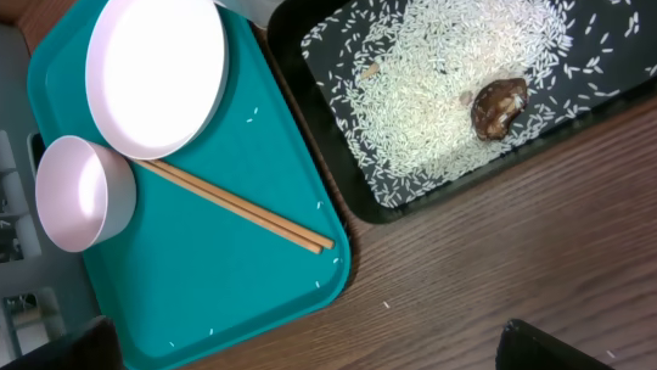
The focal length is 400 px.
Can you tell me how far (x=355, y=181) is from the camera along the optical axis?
1.048 feet

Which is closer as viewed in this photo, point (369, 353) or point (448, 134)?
point (448, 134)

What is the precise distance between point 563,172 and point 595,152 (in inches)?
0.83

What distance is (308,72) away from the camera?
0.34 m

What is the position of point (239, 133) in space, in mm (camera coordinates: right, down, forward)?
(-84, -48, 365)

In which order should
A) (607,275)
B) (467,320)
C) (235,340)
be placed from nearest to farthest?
(607,275)
(467,320)
(235,340)

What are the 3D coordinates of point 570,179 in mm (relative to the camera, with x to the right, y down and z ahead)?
(159, -3, 268)

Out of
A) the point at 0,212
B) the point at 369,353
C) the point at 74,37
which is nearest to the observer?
the point at 369,353

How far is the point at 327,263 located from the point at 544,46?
22.2 centimetres

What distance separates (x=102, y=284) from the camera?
430 mm

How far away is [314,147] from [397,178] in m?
0.07

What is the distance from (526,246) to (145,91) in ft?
1.24

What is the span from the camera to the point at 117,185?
383 millimetres

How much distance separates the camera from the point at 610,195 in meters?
0.26

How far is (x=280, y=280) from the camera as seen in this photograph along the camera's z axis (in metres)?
0.35

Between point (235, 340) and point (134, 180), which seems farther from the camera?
point (134, 180)

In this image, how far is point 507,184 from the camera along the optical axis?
0.28 metres

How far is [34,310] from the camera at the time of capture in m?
0.38

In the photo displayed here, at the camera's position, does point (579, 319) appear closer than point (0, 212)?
Yes

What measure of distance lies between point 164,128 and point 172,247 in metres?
0.12

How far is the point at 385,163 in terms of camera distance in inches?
12.32

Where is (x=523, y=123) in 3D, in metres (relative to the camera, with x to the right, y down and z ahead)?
(0.132, -0.042, 0.276)

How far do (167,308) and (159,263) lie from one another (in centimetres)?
4.8
